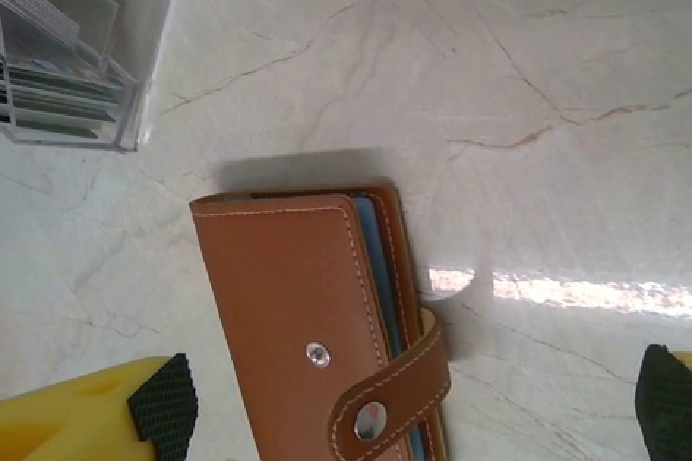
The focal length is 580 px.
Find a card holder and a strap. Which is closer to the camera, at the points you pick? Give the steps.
Card holder: at (337, 351), depth ~ 18.0 cm
Strap: at (411, 384), depth ~ 15.9 cm
Depths: 15.9 < 18.0
Closer to the camera: strap
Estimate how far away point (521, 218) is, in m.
0.157
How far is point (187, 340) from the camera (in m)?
0.248
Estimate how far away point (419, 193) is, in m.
0.171
